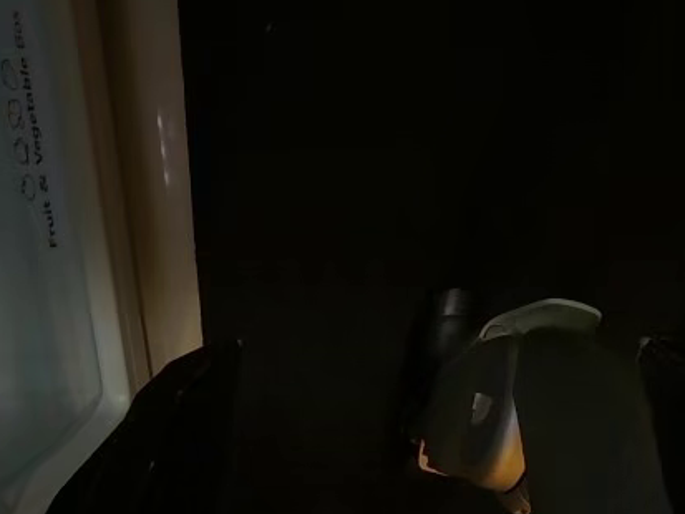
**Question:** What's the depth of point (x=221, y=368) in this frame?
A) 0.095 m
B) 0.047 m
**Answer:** A

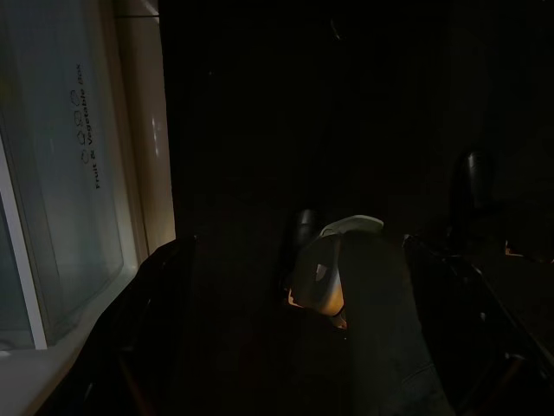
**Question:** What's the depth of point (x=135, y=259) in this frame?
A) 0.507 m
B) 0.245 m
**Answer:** A

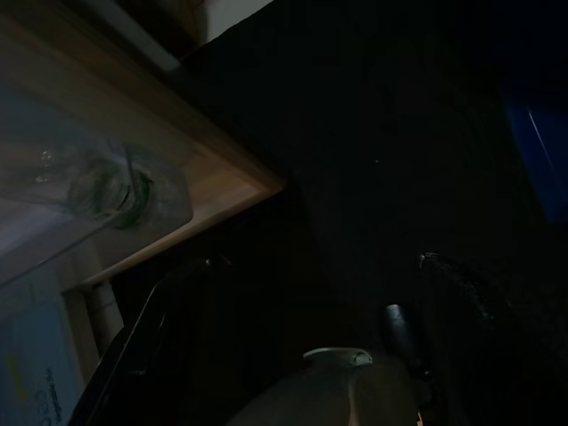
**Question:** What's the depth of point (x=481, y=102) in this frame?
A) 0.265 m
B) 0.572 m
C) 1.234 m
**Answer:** B

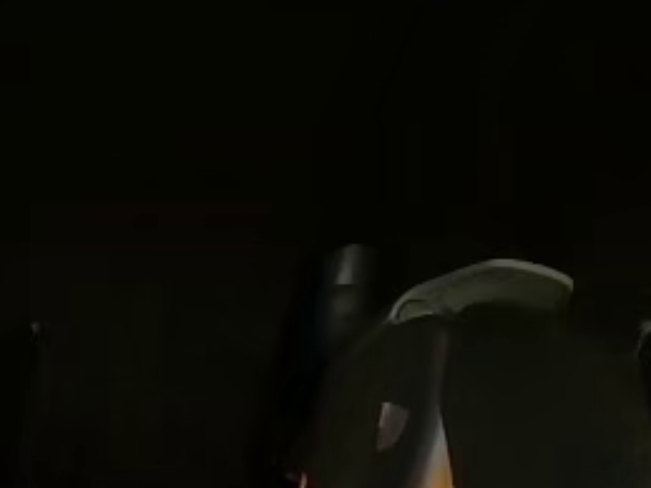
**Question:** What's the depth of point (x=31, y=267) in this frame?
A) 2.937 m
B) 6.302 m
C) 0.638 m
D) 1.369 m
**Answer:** C

